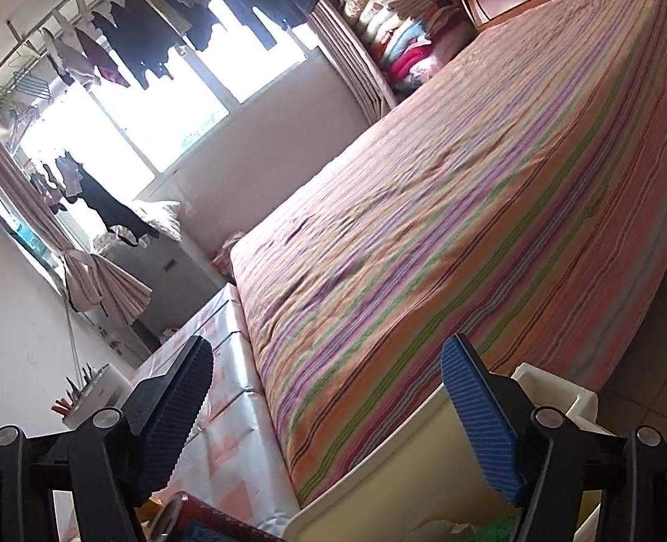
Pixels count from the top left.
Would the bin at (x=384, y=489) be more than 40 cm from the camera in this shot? no
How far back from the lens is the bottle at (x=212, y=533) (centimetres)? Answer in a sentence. It's about 12.7 cm away.
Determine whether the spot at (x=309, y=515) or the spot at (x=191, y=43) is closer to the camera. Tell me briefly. Closer: the spot at (x=309, y=515)
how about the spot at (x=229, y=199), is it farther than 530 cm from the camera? no
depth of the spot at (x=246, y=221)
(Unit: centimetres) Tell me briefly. Roughly 273.8 cm.
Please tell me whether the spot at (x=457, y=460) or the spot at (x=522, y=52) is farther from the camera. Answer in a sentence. The spot at (x=522, y=52), it's more distant.
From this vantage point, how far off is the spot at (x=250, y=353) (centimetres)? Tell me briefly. Depth: 65.1 cm.
